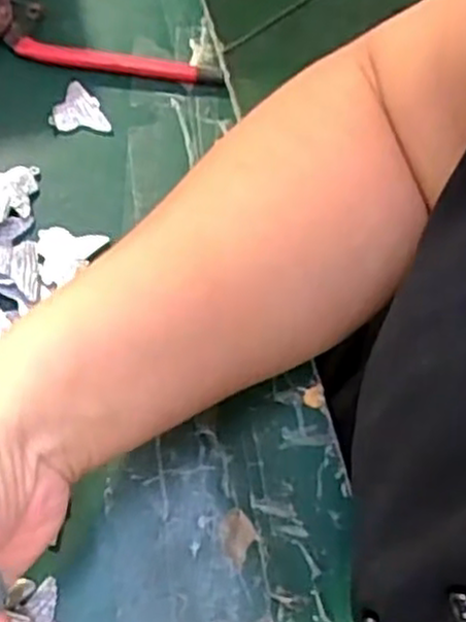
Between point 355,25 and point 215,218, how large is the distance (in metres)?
1.486

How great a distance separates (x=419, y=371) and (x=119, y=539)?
0.432 feet

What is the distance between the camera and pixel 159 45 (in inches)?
16.19

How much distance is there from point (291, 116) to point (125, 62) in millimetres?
129

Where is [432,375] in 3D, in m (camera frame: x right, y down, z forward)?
(0.056, 0.019, 0.222)

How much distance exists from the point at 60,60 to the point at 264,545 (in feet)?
0.865

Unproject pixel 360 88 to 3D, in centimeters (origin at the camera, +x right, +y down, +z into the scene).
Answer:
(4.7, -8.3, 30.7)

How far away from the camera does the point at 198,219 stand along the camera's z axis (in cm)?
28.0

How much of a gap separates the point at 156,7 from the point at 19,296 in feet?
0.637

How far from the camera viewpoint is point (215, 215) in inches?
11.01

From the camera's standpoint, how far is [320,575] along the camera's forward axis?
0.282 metres

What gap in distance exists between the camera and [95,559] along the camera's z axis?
0.921ft

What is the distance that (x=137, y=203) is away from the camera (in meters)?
0.368

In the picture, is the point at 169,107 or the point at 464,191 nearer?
the point at 464,191

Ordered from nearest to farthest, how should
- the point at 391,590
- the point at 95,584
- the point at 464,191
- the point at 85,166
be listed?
1. the point at 391,590
2. the point at 464,191
3. the point at 95,584
4. the point at 85,166

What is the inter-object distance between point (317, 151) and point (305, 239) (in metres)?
0.037

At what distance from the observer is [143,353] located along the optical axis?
251mm

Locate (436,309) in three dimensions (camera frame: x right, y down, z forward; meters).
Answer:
(0.058, 0.000, 0.228)

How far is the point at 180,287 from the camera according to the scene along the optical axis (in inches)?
10.20

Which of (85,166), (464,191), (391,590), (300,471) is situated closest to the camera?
(391,590)

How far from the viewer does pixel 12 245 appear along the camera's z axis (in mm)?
344

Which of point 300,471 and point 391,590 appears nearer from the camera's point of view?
point 391,590

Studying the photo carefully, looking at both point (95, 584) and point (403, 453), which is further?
point (95, 584)
